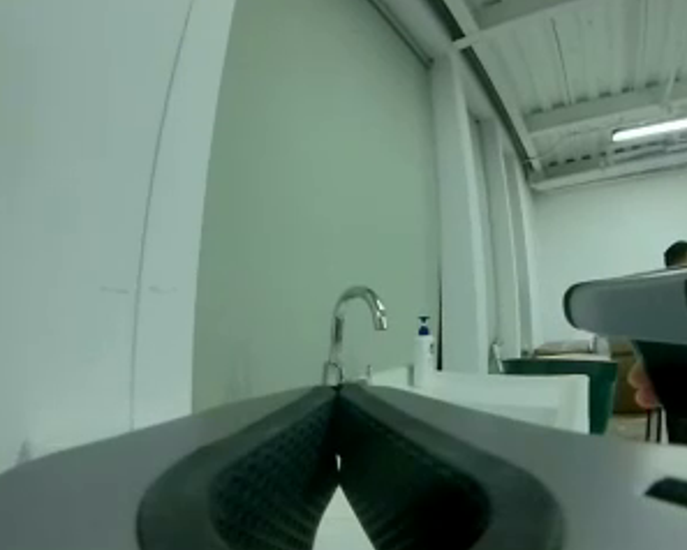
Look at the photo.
Prompt: 0.8 m — is the spot at pixel <482, 322> closer than that to the camera? (Y/N)
Response: N

Prompt: Check if the faucet at <338, 326> is closer to camera than the spot at pixel <49, 299>. (Y/N)
Response: N

Prompt: Measure how much further back the spot at pixel <584, 10> is relative to the spot at pixel <153, 336>. Use meters. Number only.
Response: 1.20

